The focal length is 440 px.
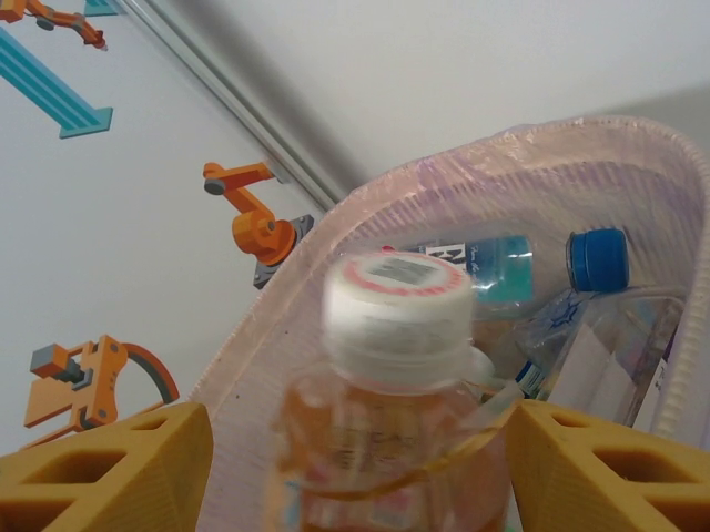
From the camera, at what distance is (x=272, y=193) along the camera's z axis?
583 millimetres

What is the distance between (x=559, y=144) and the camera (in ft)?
0.672

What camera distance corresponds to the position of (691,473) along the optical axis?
0.207ft

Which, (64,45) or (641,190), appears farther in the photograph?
(64,45)

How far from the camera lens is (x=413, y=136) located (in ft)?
1.682

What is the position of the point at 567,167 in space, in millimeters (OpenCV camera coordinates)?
(102, -47, 210)

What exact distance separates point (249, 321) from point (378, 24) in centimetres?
31.0

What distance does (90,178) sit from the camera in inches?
18.32

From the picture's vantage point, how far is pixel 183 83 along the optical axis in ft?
1.691

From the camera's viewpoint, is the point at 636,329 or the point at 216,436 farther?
the point at 216,436

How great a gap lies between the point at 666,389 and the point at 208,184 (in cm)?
52.1

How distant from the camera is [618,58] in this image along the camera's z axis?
1.039 feet

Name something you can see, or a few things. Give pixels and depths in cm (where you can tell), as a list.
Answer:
- pink bag [261, 366]: 28.4 cm
- clear bottle [488, 266]
- blue cap [599, 259]: 20.8 cm
- bin [465, 166]: 25.8 cm
- white-capped amber bottle [394, 411]

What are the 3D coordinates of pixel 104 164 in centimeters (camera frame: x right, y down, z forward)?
(-27.4, -11.0, 47.2)

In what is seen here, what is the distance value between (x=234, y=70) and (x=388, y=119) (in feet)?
0.646

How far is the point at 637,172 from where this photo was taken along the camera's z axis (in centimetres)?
17.6

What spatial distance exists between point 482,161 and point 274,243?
1.264 feet
